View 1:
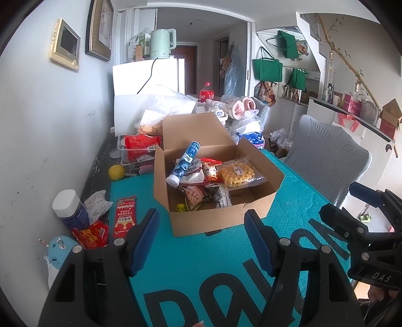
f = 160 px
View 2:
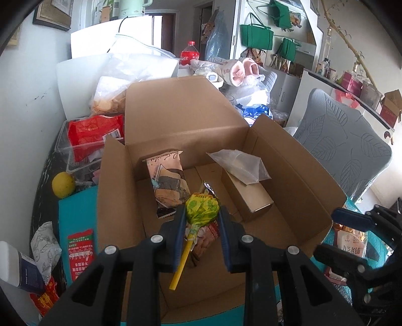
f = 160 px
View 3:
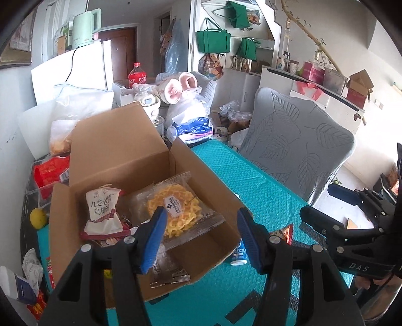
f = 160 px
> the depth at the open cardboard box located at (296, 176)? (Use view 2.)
about 20.2 cm
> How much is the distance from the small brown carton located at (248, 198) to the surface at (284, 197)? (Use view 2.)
about 7.3 cm
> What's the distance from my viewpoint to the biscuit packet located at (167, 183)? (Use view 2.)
about 23.4 cm
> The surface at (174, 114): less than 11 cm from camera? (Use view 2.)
no
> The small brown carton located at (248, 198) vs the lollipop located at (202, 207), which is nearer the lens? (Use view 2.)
the lollipop
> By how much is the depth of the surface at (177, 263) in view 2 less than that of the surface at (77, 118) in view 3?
26.9 cm
